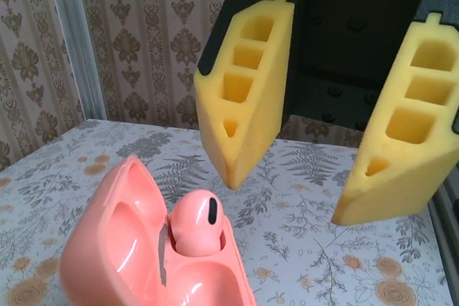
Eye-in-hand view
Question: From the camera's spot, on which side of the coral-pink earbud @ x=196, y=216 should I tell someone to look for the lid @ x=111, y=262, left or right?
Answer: Left

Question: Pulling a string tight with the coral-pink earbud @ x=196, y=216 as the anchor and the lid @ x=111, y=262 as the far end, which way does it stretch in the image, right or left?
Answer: Left

